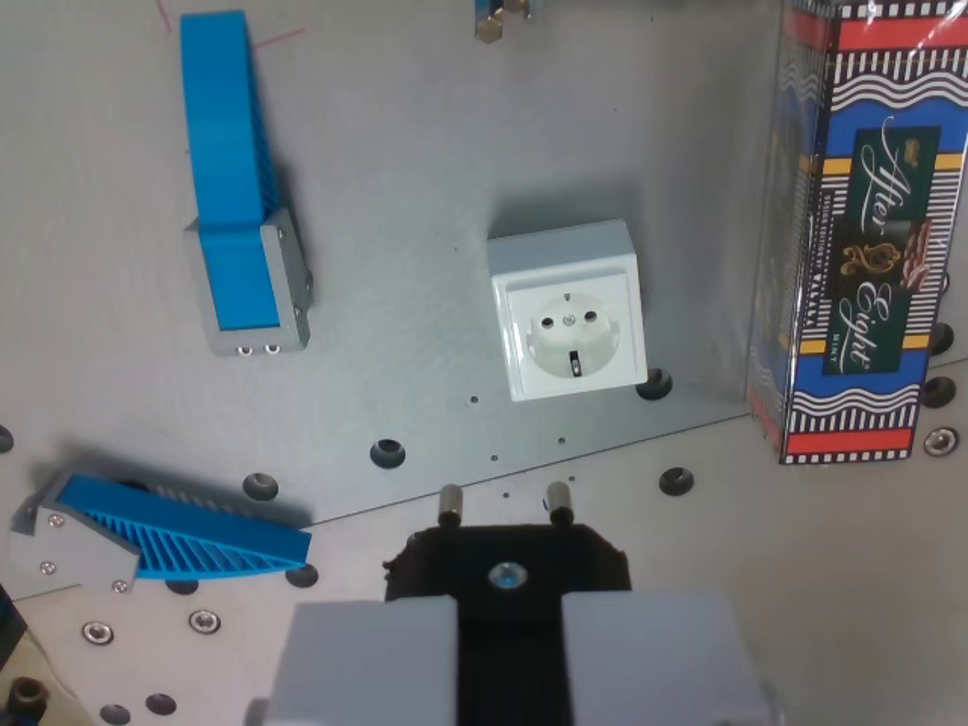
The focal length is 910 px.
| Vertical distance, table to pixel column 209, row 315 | 37 mm. |
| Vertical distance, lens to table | 399 mm. |
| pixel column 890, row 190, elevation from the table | 58 mm. |
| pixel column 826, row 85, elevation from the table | 57 mm. |
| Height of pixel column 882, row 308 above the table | 60 mm. |
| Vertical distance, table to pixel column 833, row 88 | 57 mm. |
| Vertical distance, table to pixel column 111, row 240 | 0 mm. |
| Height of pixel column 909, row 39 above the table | 59 mm. |
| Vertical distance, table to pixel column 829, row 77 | 57 mm. |
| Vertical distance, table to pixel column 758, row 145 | 0 mm. |
